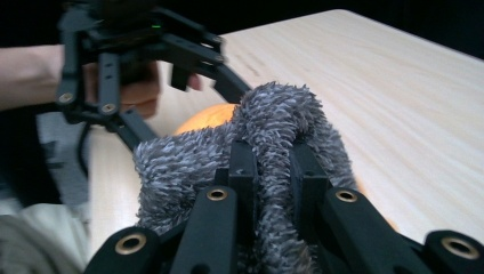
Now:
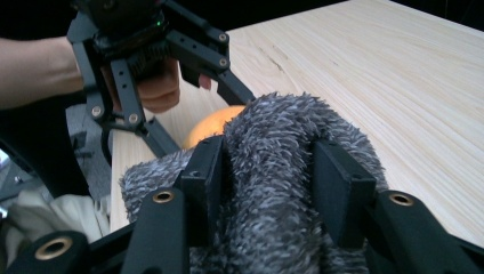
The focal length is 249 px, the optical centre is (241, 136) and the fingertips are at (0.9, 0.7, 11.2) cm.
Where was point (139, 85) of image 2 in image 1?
[124, 88]
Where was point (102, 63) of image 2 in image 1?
[86, 60]
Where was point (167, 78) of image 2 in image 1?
[152, 84]
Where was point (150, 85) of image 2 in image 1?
[134, 89]
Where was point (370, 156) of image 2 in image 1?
[341, 150]
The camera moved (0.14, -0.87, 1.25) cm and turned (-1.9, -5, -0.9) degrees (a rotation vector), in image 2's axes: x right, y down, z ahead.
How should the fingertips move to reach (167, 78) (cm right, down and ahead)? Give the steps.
Match in image 1: (152, 84)
Lens distortion: small
Without the rotation = (152, 84) rotated by (1.9, 5, 0.9) degrees = (176, 76)
Shift in x = 176 − 167 = 9 px, too small to triangulate
Depth ≈ 21.5 cm
Right of the camera = (x − centre x) × depth ÷ focal length = (167 − 241) × 21.5 ÷ 249 = -6.4 cm
Down from the camera = (y − centre y) × depth ÷ focal length = (78 − 136) × 21.5 ÷ 249 = -5.0 cm
Offset = (right, down, depth) − fingertips = (-6.4, -5.0, 21.5) − (0.9, 0.7, 11.2) = (-7.3, -5.7, 10.3) cm
Between the fingers? no
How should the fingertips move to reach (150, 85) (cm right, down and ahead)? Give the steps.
Match in image 1: (134, 89)
Lens distortion: small
Without the rotation = (134, 89) rotated by (1.9, 5, 0.9) degrees = (159, 81)
Shift in x = 159 − 150 = 9 px, too small to triangulate
Depth ≈ 21.1 cm
Right of the camera = (x − centre x) × depth ÷ focal length = (150 − 241) × 21.1 ÷ 249 = -7.7 cm
Down from the camera = (y − centre y) × depth ÷ focal length = (85 − 136) × 21.1 ÷ 249 = -4.3 cm
Offset = (right, down, depth) − fingertips = (-7.7, -4.3, 21.1) − (0.9, 0.7, 11.2) = (-8.6, -5.0, 9.9) cm
Between the fingers? no
